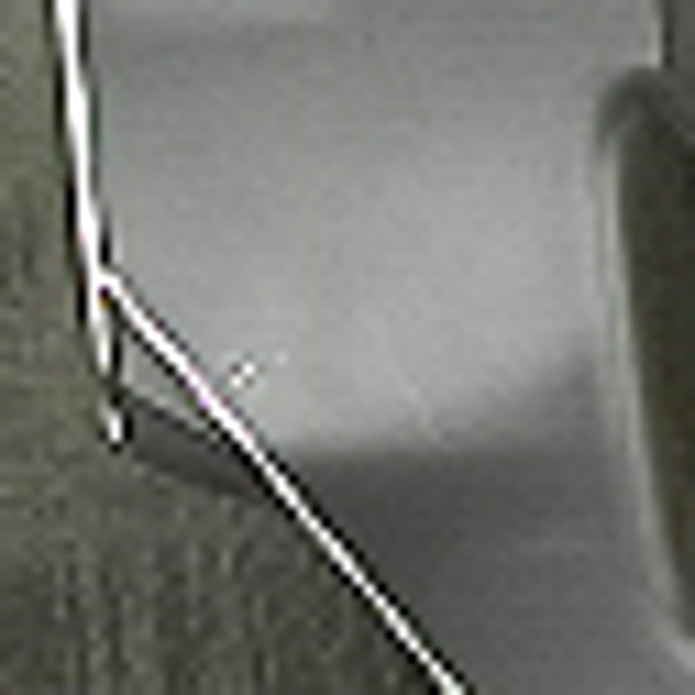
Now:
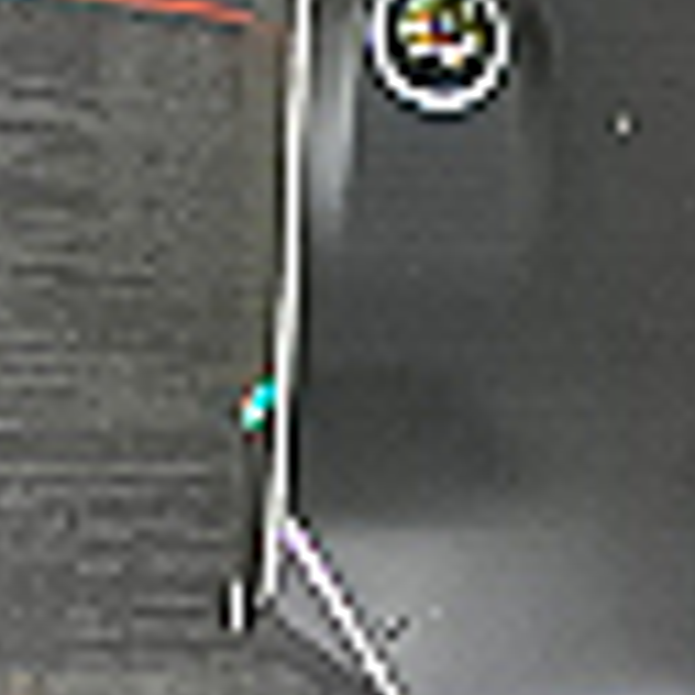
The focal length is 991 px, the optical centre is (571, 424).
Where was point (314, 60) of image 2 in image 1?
out of view
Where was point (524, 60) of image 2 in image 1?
out of view
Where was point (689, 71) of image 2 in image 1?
out of view
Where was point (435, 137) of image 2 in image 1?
out of view
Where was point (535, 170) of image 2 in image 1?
out of view
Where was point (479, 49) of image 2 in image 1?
out of view
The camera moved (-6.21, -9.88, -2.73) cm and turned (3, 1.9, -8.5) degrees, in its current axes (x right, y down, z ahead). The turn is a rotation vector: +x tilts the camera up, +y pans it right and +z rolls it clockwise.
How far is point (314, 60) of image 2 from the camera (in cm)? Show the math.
Match in image 1: out of view, so can't triangulate
Estimated depth ≈ 38.5 cm
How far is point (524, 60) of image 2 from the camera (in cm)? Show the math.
Match in image 1: out of view, so can't triangulate
Estimated depth ≈ 40.7 cm
